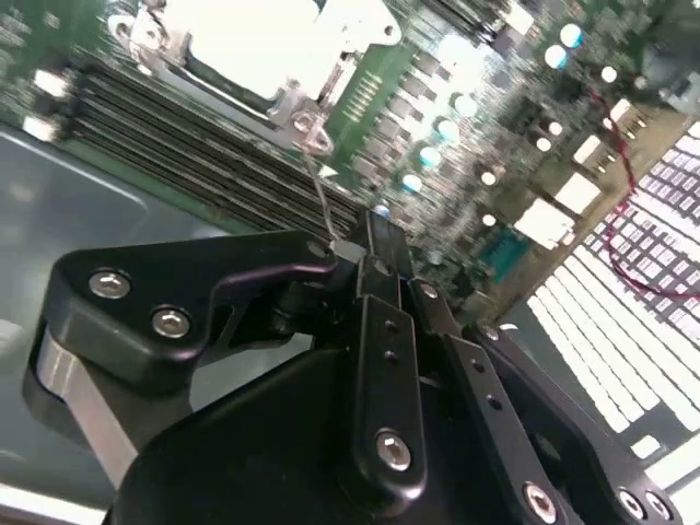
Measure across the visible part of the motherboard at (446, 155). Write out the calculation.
True size ≈ 25.7 cm
Opposite edges: (76, 155), (652, 155)
Apparent size = 652 - 76 = 576 px
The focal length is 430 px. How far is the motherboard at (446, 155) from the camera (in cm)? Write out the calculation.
Distance from the camera = focal length × true size / apparent size = 430 × 25.7 / 576 = 19.2 cm
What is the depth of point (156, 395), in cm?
6.9
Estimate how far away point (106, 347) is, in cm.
6.6
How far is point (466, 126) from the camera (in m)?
0.203
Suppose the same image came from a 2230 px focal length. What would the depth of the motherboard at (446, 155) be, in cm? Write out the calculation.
Distance from the camera = focal length × true size / apparent size = 2230 × 25.7 / 576 = 99.5 cm
